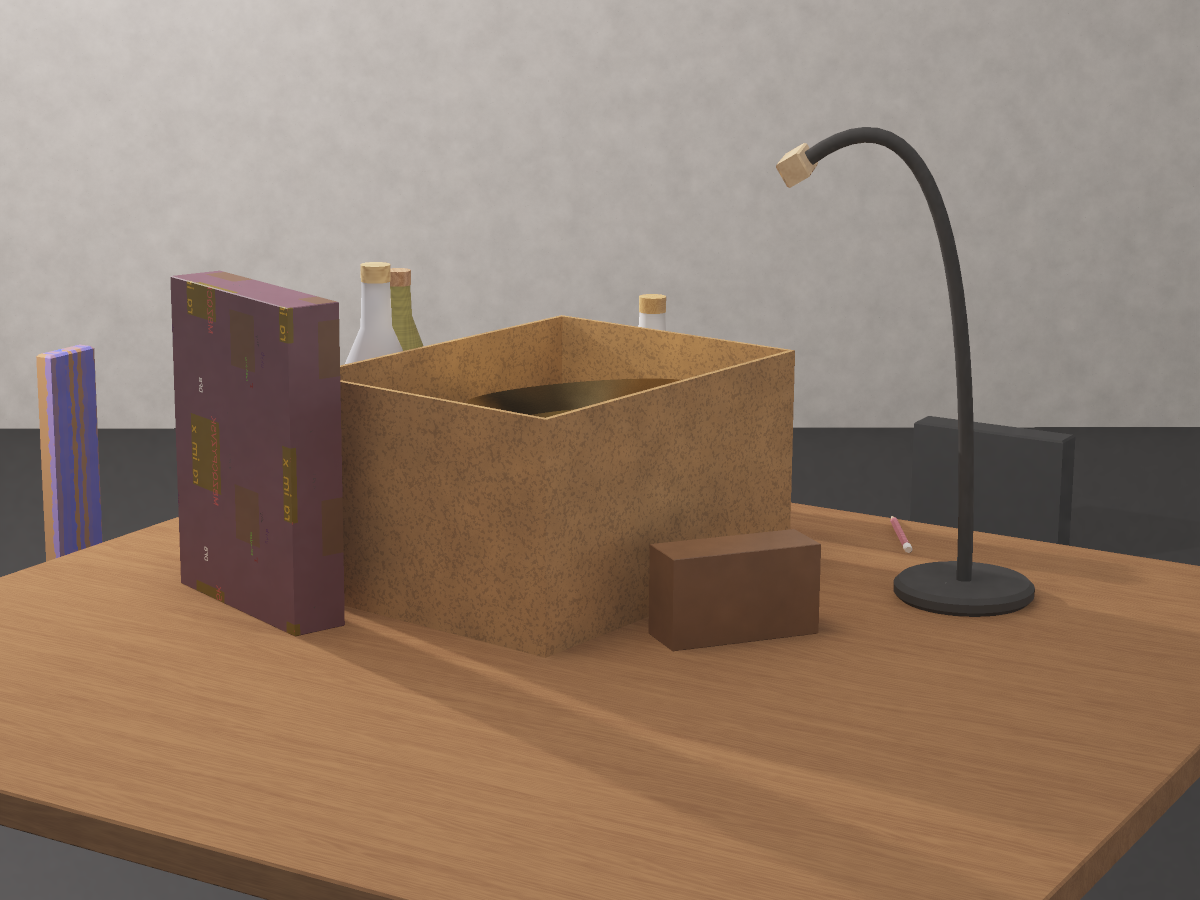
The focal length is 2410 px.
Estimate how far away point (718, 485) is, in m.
2.353
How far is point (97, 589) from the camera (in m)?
2.362
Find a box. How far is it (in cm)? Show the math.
Location: (259, 448)
Edge pixels: (254, 280), (265, 622)
Span in pixels = sqrt((265 - 254)^2 + (622 - 280)^2) = 342 px
Physical span ≈ 32.1 cm
Depth = focal length * physical span / span in pixels = 2410 * 32.1 / 342 = 226.2 cm
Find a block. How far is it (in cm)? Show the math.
Location: (734, 589)
Edge pixels: (649, 598), (819, 581)
Span in pixels = sqrt((819 - 649)^2 + (598 - 581)^2) = 171 px
Physical span ≈ 15.9 cm
Depth = focal length * physical span / span in pixels = 2410 * 15.9 / 171 = 224.1 cm
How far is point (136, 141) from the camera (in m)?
5.616
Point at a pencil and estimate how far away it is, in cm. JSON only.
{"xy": [901, 535], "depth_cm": 254.4}
